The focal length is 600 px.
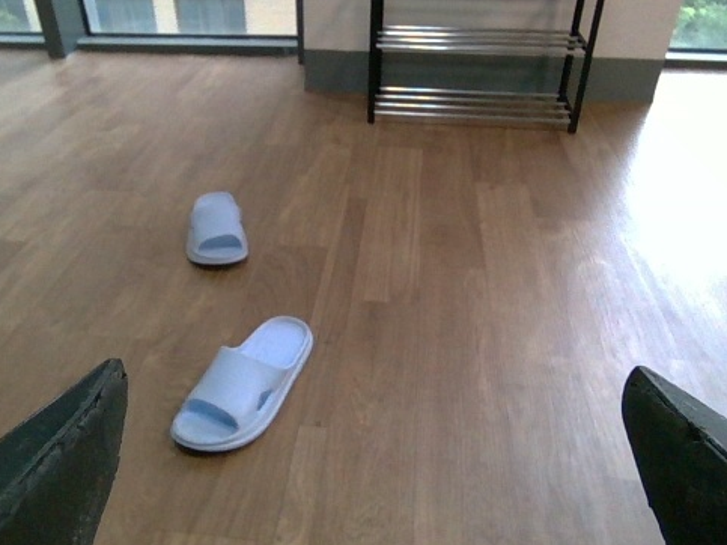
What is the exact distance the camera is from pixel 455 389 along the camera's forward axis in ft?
2.569

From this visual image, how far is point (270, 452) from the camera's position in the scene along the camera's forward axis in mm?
693

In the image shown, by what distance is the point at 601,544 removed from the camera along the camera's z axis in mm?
624

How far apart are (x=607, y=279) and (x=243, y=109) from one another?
103.6 cm

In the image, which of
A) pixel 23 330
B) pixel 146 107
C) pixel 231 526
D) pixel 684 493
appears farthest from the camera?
pixel 146 107

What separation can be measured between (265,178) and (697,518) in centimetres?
122.2

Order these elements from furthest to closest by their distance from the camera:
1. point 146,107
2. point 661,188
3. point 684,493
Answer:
1. point 146,107
2. point 661,188
3. point 684,493

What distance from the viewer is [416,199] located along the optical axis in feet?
3.971

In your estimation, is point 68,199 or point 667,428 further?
point 68,199

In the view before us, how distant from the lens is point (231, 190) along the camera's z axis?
3.960ft

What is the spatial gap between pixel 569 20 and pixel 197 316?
1138 millimetres

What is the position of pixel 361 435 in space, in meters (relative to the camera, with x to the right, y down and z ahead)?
(-0.003, 0.192, 0.718)

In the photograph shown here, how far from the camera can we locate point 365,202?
1189 mm

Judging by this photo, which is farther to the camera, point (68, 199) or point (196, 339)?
point (68, 199)

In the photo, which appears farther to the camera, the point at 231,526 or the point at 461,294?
the point at 461,294

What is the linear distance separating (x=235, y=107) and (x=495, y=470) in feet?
4.054

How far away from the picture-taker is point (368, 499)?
65.0 centimetres

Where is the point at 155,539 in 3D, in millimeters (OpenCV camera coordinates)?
(-209, 269, 599)

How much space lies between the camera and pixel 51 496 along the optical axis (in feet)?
0.243

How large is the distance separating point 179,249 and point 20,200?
38.3cm

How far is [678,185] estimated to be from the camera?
1303 millimetres

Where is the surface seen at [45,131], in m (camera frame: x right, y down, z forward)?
(-0.782, -0.347, 1.411)

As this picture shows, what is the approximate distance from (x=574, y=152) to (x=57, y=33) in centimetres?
155.5
